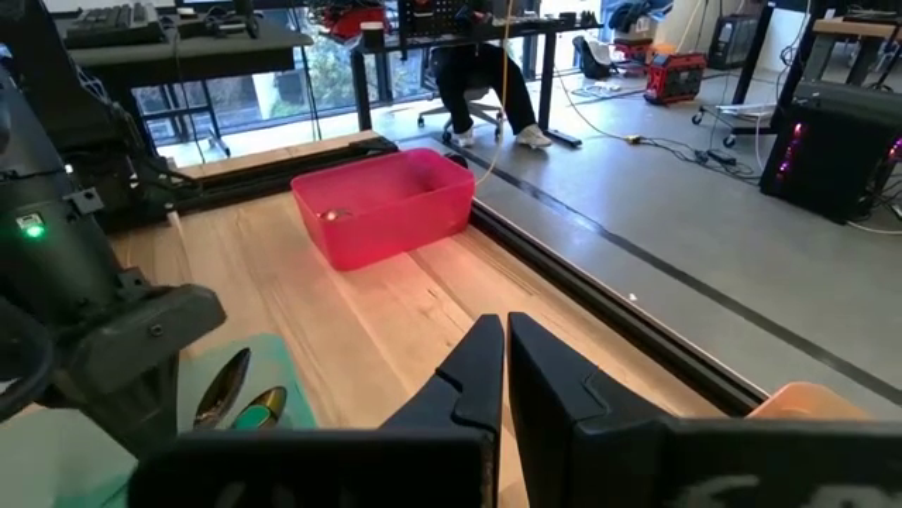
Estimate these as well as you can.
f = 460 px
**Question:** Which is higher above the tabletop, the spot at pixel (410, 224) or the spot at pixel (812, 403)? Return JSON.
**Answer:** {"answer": "spot at pixel (812, 403)"}

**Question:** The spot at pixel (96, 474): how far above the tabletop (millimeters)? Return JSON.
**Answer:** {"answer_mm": 16}

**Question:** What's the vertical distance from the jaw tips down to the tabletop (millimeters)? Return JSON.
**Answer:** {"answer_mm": 212}

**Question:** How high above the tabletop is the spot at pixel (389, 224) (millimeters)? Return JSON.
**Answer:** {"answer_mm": 40}

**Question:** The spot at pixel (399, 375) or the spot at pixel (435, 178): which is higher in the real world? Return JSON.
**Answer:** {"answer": "spot at pixel (435, 178)"}

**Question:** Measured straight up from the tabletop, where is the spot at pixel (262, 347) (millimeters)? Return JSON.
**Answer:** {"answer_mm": 68}

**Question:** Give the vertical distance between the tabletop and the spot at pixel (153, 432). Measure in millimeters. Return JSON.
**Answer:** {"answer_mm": 85}

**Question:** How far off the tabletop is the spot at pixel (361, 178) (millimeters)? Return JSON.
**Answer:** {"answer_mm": 42}

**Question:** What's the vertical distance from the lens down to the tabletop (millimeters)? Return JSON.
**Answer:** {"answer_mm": 290}

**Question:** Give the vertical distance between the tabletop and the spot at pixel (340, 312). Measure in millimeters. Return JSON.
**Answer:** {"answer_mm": 0}

